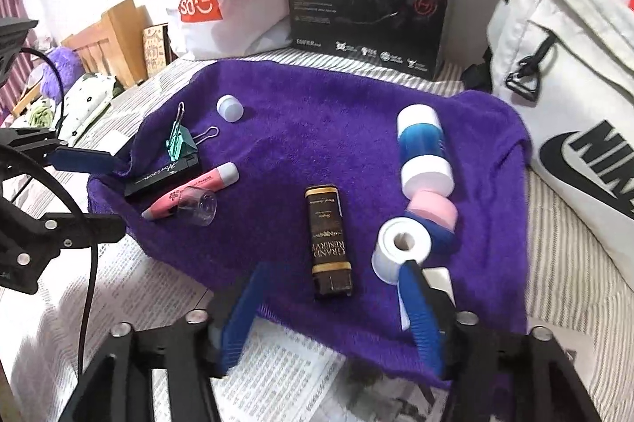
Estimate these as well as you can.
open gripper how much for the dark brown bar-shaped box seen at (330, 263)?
Something like 2 cm.
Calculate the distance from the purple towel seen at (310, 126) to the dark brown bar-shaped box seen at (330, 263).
Roughly 14 cm in a straight line.
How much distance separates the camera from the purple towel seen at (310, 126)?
Its depth is about 24 cm.
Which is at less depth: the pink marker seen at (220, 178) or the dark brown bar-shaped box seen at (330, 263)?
I'd say the dark brown bar-shaped box.
